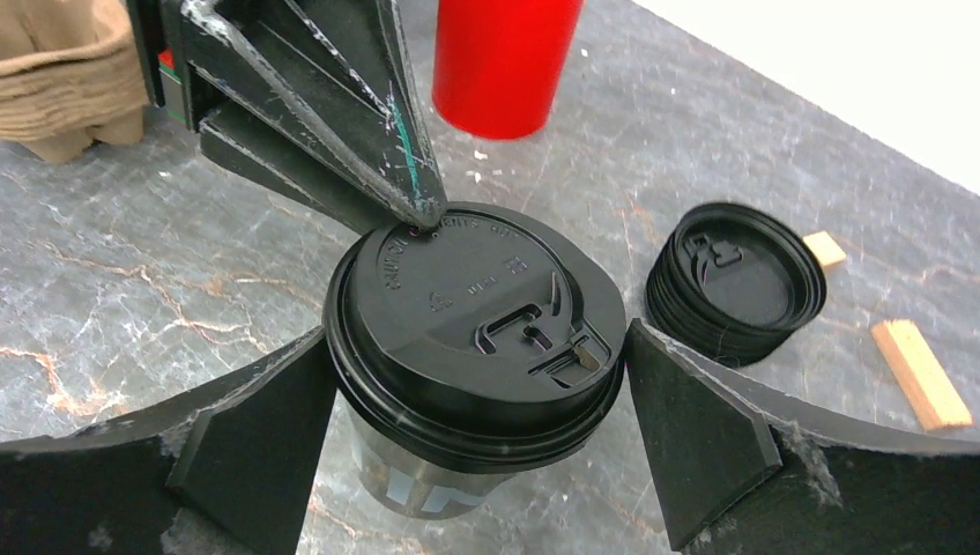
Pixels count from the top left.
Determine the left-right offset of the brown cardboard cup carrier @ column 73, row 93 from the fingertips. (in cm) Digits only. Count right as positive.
-24.0

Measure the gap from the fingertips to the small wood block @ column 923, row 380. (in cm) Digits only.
34.5

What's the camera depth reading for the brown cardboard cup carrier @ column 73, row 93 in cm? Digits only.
28.8

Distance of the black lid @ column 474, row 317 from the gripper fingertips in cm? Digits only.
1.8

